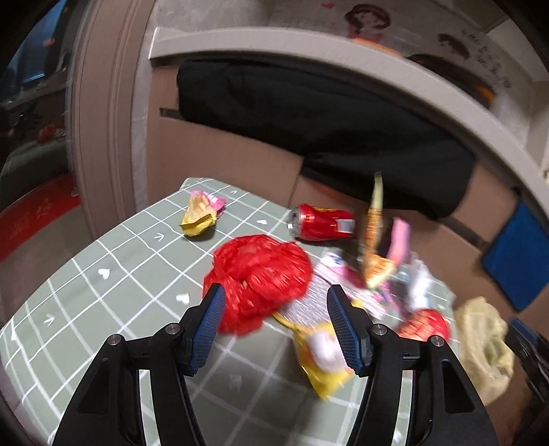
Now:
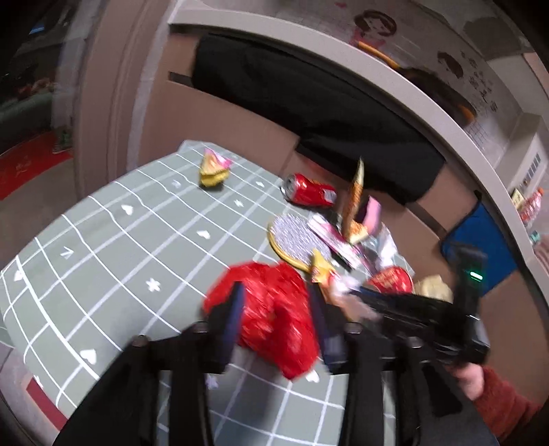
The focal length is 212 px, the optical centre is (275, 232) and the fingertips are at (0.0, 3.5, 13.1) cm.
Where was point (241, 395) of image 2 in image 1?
out of view
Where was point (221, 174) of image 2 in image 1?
[205, 221]
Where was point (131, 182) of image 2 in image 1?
[111, 240]
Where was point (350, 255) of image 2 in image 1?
[371, 303]
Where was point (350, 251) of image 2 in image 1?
[371, 298]
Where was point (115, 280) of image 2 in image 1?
[87, 353]
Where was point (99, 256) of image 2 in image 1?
[75, 325]
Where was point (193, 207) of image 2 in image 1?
[175, 265]
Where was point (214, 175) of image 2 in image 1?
[196, 224]
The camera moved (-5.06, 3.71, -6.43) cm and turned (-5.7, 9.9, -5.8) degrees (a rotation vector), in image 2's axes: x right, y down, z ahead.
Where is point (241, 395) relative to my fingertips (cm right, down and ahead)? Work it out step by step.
In image 1: out of view, so can't triangulate
Estimated depth ~ 14.0 cm
Right of the camera ~ -2.9 cm
Down from the camera ~ 14.0 cm
From the fingertips = (right, down, depth) - fingertips = (-2.9, 14.0, 14.0) - (0.0, 3.5, 13.1) = (-2.9, 10.5, 0.9) cm
Between the fingers? no
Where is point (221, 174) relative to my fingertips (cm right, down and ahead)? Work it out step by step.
In image 1: (205, 221)
Lens distortion: small
Corrected for the turn = (205, 221) rotated by (5.7, -9.9, 5.8) degrees = (163, 188)
Shift in x = 163 - 221 = -58 px
Pixels from centre = 163 - 275 = -112 px
Depth = (focal length * move right - pixels from centre * move ahead) / shift = (212 * (-5.06) - (-112) * (-6.43)) / (-58) = (-1072.72 - 720.16) / (-58) = -1792.88 / (-58) = 30.9 cm
Right of the camera ~ -8.2 cm
Down from the camera ~ -8.8 cm
From the fingertips = (right, down, depth) - fingertips = (-8.2, -8.8, 30.9) - (0.0, 3.5, 13.1) = (-8.2, -12.3, 17.8) cm
Between the fingers? no
